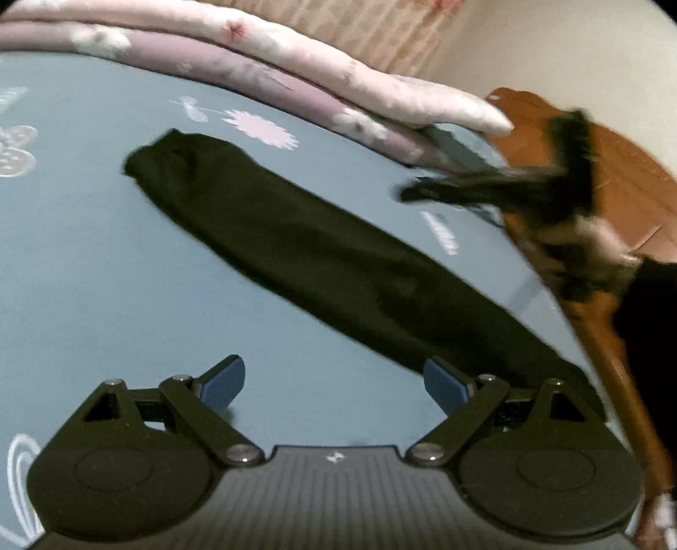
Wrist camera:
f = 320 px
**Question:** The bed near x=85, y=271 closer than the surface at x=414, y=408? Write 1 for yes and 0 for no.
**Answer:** 1

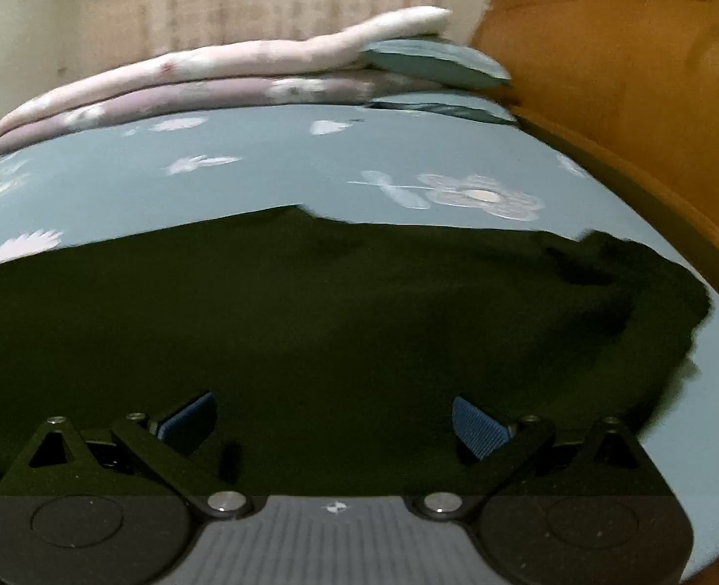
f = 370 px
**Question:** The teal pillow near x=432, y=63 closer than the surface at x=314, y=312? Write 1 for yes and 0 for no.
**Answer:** 0

